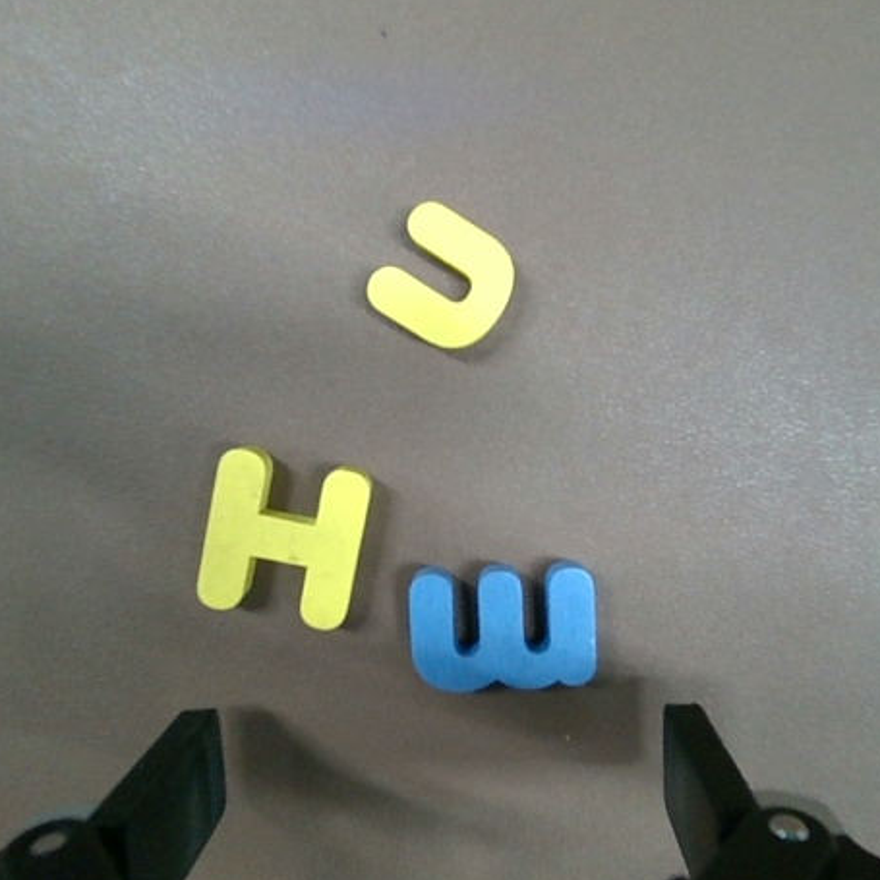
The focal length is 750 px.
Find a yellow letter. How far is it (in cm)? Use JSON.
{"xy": [246, 532], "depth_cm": 14.5}
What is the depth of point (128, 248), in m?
0.15
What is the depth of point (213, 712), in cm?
14.5
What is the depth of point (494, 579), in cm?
14.7
